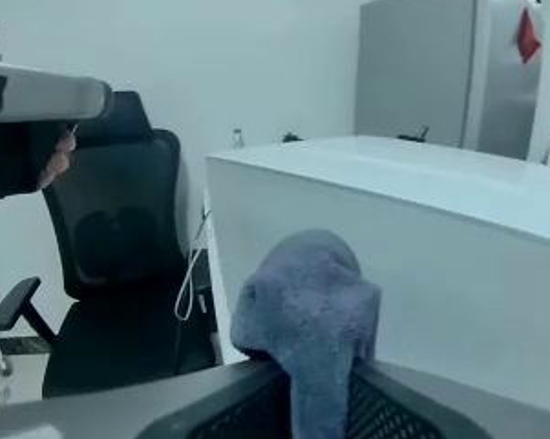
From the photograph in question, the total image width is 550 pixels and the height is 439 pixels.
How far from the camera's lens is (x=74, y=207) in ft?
2.982

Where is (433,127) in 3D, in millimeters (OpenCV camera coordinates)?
(478, -289, 731)

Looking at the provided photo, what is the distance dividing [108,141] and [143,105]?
184 millimetres

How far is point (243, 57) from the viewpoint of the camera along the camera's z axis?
98.2 centimetres

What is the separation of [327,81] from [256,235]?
3.456 ft

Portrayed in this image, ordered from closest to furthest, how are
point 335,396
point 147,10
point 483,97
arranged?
point 335,396 < point 483,97 < point 147,10

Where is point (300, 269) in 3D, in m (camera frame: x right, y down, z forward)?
(0.009, 0.018, 0.099)

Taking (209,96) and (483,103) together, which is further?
(209,96)

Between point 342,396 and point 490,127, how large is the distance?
0.855 m

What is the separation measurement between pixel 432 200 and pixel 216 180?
20.2 centimetres

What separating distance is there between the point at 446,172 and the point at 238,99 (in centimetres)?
98.7

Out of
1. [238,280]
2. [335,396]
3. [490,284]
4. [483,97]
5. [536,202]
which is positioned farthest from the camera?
[483,97]

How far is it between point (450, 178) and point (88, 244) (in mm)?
1125

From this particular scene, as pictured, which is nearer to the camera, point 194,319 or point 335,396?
point 335,396

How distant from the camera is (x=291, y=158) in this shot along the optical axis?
251mm

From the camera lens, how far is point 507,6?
0.489m

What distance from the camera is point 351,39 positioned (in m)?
1.034

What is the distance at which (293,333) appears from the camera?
0.286 ft

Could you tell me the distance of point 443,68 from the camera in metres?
0.656

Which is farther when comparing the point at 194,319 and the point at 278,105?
the point at 278,105

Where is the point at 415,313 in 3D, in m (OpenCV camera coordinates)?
(0.083, 0.058, 0.147)

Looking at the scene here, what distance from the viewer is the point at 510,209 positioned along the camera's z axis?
0.388ft

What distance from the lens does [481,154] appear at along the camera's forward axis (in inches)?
12.07
